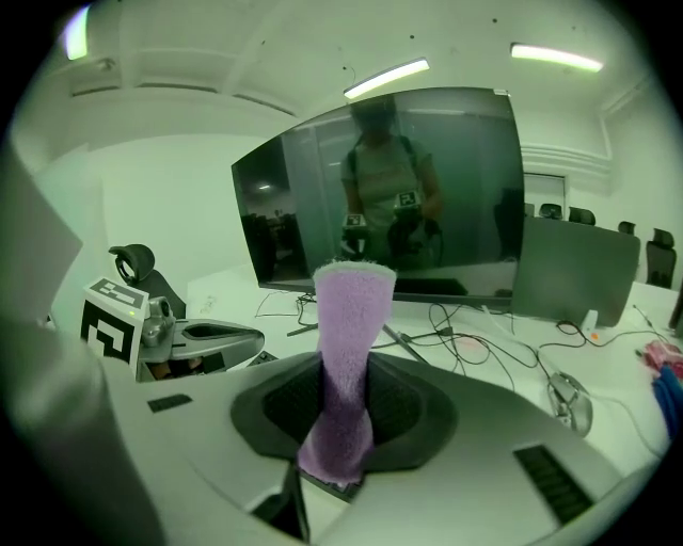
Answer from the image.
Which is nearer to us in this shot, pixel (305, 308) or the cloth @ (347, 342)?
cloth @ (347, 342)
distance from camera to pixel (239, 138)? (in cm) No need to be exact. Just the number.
168
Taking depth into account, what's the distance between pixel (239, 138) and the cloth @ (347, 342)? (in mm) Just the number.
2987
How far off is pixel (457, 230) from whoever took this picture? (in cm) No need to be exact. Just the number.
22
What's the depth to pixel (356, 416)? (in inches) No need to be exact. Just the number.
3
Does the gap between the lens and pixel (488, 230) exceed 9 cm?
yes
